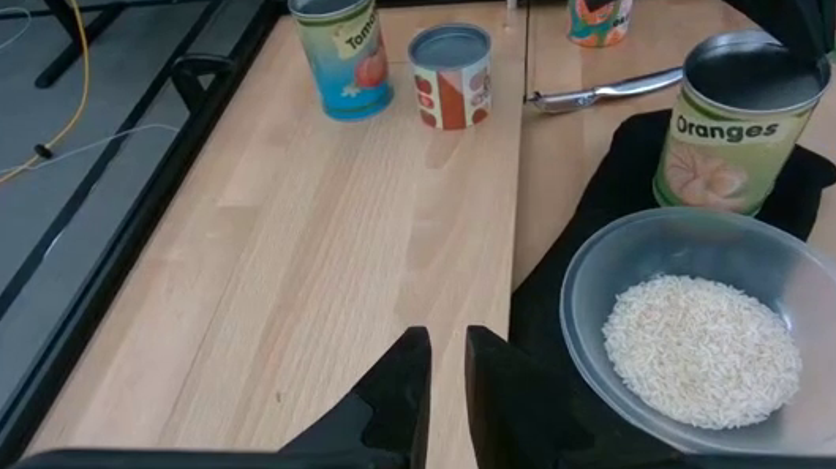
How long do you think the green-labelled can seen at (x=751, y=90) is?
9.9 centimeters
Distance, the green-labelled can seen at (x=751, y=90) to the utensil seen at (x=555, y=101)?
21.6 centimeters
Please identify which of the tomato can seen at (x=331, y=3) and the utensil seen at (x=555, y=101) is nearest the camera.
the tomato can
